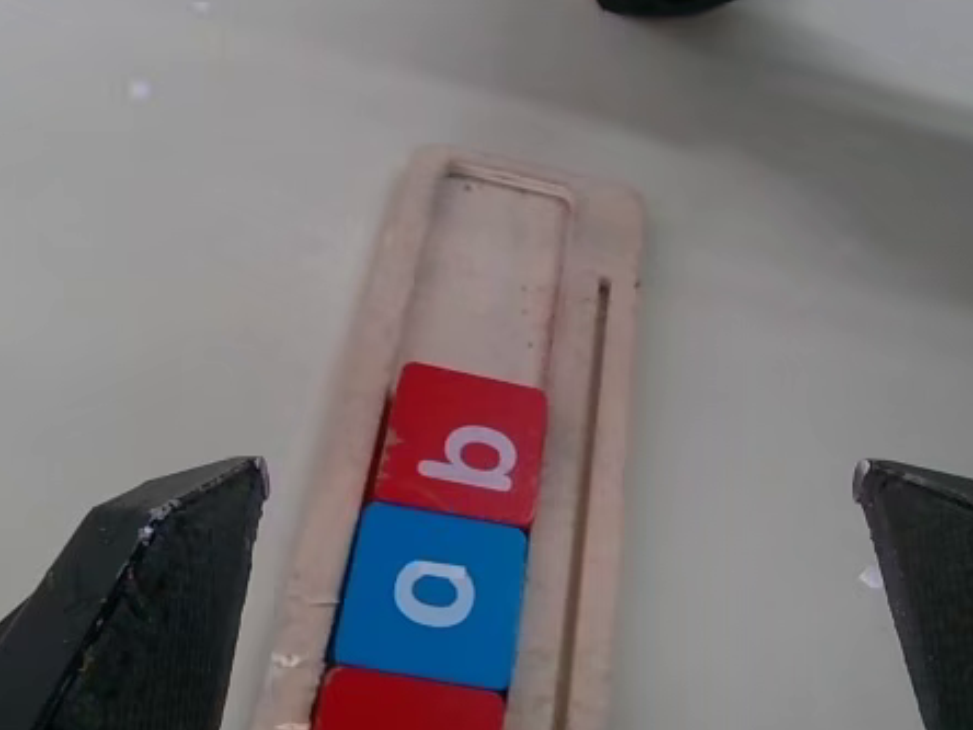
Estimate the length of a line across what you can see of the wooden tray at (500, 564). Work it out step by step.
Actual size ≈ 5.8 cm
Endpoints: (299, 524), (615, 588)
Size in the image = √((615 − 299)² + (588 − 524)²) = 322 px
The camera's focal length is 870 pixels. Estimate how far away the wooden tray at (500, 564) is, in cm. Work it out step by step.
Distance = focal length × actual size / size in the image = 870 × 5.8 / 322 = 15.7 cm
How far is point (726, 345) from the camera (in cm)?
19.6
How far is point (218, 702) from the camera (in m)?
0.087
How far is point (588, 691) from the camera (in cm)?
14.8
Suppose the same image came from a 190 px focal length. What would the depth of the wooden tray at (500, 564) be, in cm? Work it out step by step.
Distance = focal length × actual size / size in the image = 190 × 5.8 / 322 = 3.4 cm
